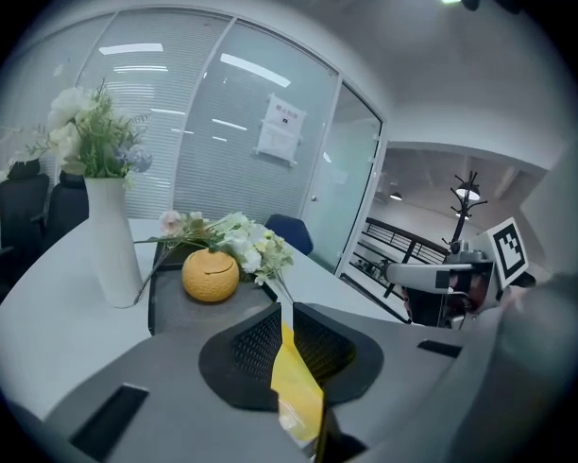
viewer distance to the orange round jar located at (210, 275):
19.0 centimetres.
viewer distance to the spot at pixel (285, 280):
43.0 centimetres.
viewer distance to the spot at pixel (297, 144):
111.1 centimetres.
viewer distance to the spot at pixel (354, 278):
216.6 centimetres.
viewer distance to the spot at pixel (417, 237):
135.3 centimetres.
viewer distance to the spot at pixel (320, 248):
225.3 centimetres.
